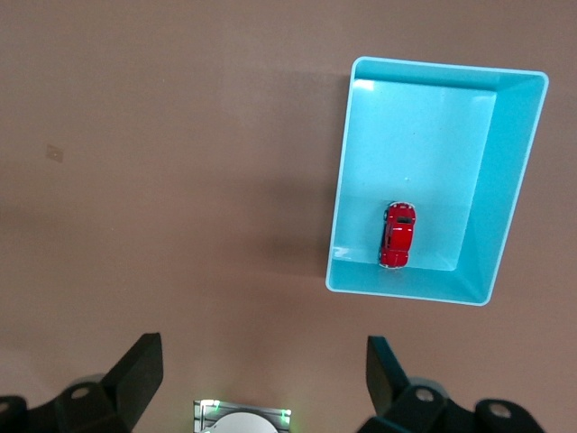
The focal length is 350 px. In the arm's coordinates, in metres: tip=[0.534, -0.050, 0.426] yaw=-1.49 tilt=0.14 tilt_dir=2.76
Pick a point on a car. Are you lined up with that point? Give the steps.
Car: at (399, 216)
Spot straight below the gripper: (297, 192)
Offset right in the picture ~ 0.162 m
Offset up in the picture ~ -0.031 m
Picture right, in the arm's axes = (cos(yaw), sin(yaw)) = (cos(-1.49), sin(-1.49)) = (0.081, -0.997)
Picture up, in the arm's axes = (-sin(yaw), cos(yaw)) = (0.997, 0.081)
Move = offset right * picture right + offset up * picture up = 0.162 * (0.081, -0.997) + (-0.031) * (0.997, 0.081) = (-0.018, -0.164) m
Target = tip + move = (0.534, -0.050) + (-0.018, -0.164) = (0.516, -0.214) m
Length of the move = sqrt((-0.018)**2 + (-0.164)**2) = 0.165 m
Lined up (within 0.02 m)? 0.165 >= 0.02, so no
